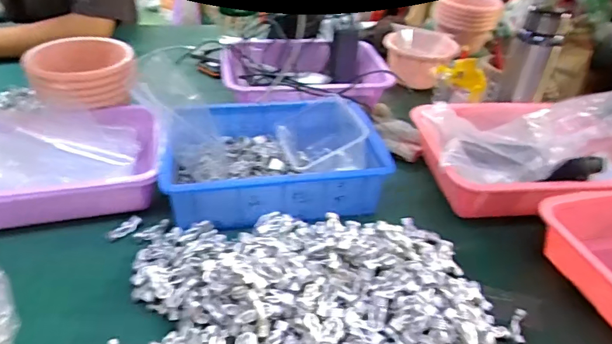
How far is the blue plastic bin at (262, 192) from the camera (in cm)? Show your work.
Opposite edges: (158, 174), (395, 165)
Actual size: about 34.1 cm
Size in the image = sqrt((395 - 158)^2 + (174 - 165)^2) = 237 px
Focal length: about 450 px
Distance = focal length * actual size / size in the image = 450 * 34.1 / 237 = 64.7 cm
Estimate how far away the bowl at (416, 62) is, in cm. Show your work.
Opposite edges: (384, 47), (460, 47)
Actual size: about 16.3 cm
Size in the image = 460 - 384 = 76 px
Distance = focal length * actual size / size in the image = 450 * 16.3 / 76 = 96.5 cm
